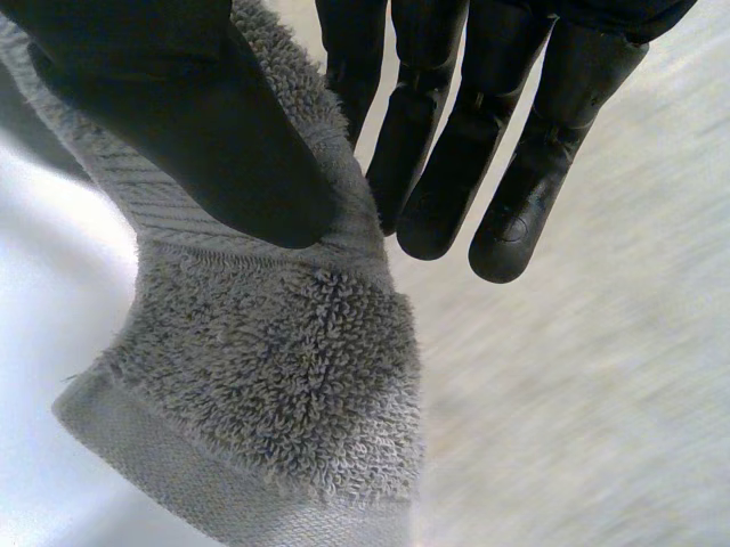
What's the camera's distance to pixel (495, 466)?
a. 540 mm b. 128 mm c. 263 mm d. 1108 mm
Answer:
a. 540 mm
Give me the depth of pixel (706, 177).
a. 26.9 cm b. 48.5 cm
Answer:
b. 48.5 cm
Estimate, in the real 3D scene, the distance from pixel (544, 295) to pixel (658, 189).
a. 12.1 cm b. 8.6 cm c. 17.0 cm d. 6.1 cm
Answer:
c. 17.0 cm
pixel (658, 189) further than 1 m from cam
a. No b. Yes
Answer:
a. No
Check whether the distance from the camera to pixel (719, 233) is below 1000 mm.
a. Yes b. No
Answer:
a. Yes
